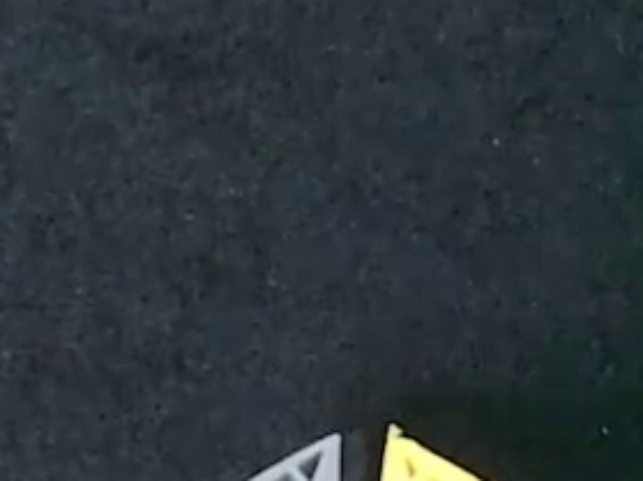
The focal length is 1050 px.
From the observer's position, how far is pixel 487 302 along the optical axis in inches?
5.41

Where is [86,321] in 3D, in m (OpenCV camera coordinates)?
(-0.031, 0.011, 0.140)

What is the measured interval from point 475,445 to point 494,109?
0.148 ft

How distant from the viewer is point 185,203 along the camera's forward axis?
14.1 centimetres

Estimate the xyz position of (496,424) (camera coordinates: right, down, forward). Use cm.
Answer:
(2.3, 2.4, 13.5)

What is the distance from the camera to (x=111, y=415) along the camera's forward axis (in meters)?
0.138

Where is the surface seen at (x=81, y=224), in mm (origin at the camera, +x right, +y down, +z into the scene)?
(-31, -2, 142)

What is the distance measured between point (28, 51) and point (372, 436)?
6.9cm

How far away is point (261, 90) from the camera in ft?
0.469

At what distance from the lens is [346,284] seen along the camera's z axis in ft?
0.455

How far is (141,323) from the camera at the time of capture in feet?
0.458

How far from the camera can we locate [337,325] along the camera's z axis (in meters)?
0.138

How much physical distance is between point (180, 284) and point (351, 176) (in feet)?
0.088

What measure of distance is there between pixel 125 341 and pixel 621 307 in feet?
0.215

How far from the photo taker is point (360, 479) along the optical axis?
135 mm

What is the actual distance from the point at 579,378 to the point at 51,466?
70 mm

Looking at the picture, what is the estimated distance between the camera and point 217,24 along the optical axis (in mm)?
145

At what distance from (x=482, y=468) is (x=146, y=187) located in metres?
0.058
